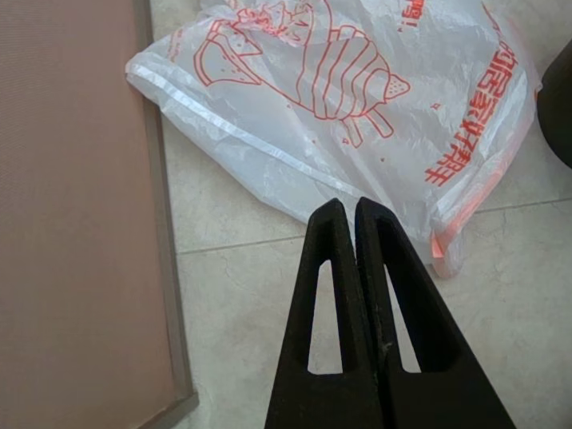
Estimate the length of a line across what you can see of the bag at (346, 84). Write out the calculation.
Real size ≈ 39.1 cm
Endpoints: (202, 12), (507, 165)
Apparent size = √((507 - 202)² + (165 - 12)²) = 341 px
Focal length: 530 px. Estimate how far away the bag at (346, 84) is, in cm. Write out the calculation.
Depth = focal length · real size / apparent size = 530 · 39.1 / 341 = 60.8 cm
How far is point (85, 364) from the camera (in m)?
0.412
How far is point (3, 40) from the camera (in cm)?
36.2
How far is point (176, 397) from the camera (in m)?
0.599
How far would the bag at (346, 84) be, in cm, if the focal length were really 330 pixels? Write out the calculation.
Depth = focal length · real size / apparent size = 330 · 39.1 / 341 = 37.8 cm
